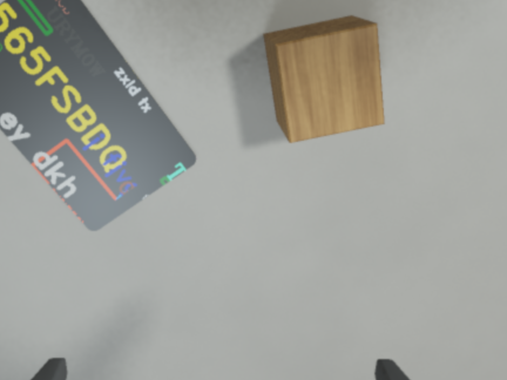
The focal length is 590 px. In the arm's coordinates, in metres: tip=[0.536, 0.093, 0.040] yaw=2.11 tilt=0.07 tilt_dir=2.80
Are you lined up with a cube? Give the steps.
Cube: pixel (325, 77)
Where the gripper would land: (204, 172)
Error right in the image ≈ 0.039 m
Error up in the image ≈ 0.043 m
Image right, in the arm's axes = (cos(yaw), sin(yaw)) = (cos(2.11), sin(2.11)) = (-0.513, 0.858)
Image up, in the arm's axes = (-sin(yaw), cos(yaw)) = (-0.858, -0.513)
Move = error right * image right + error up * image up = 0.039 * (-0.513, 0.858) + 0.043 * (-0.858, -0.513) = (-0.057, 0.011) m
Target = tip + move = (0.536, 0.093) + (-0.057, 0.011) = (0.479, 0.104) m
Length of the move = sqrt((-0.057)^2 + 0.011^2) = 0.058 m
Lined up (within 0.02 m)? 0.058 >= 0.02, so no
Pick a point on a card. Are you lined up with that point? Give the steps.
Card: pixel (68, 100)
Where the gripper would land: (204, 172)
Error right in the image ≈ -0.050 m
Error up in the image ≈ 0.029 m
Image right, in the arm's axes = (cos(yaw), sin(yaw)) = (cos(2.11), sin(2.11)) = (-0.513, 0.858)
Image up, in the arm's axes = (-sin(yaw), cos(yaw)) = (-0.858, -0.513)
Move = error right * image right + error up * image up = -0.050 * (-0.513, 0.858) + 0.029 * (-0.858, -0.513) = (0.001, -0.058) m
Target = tip + move = (0.536, 0.093) + (0.001, -0.058) = (0.537, 0.035) m
Length of the move = sqrt(0.001^2 + (-0.058)^2) = 0.058 m
Lined up (within 0.02 m)? 0.058 >= 0.02, so no
